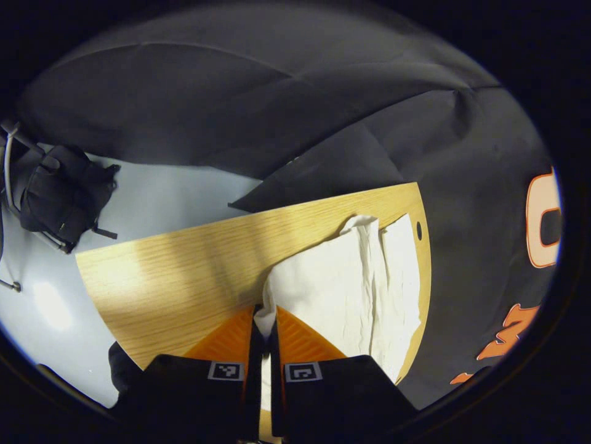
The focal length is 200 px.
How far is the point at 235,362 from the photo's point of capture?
6.5 centimetres

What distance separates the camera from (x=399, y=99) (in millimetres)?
345

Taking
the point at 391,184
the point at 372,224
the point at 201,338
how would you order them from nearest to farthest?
the point at 201,338
the point at 372,224
the point at 391,184

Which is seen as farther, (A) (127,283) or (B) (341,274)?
(B) (341,274)

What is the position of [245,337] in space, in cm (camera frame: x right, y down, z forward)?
(-2.5, 7.3, 8.9)

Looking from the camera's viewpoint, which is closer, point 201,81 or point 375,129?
point 201,81

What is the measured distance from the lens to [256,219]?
14.8cm

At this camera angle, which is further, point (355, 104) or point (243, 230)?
point (355, 104)

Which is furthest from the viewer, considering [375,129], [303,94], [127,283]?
[375,129]

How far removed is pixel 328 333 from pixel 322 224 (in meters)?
0.134

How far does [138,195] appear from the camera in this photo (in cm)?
61.2

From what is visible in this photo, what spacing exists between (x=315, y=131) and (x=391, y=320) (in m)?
0.559

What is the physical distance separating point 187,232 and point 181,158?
0.650 metres

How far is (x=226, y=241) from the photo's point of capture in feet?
0.424

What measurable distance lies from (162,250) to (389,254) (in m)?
0.298

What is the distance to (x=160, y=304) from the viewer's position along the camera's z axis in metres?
0.089

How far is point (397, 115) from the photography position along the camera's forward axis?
39.6 centimetres

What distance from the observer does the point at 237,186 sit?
2.856 ft

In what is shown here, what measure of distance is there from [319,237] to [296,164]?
1.560 ft

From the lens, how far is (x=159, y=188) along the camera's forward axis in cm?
66.4

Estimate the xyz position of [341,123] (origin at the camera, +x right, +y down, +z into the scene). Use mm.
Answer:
(137, -307, 473)

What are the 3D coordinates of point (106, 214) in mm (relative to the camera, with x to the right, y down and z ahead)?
(-765, -43, 526)
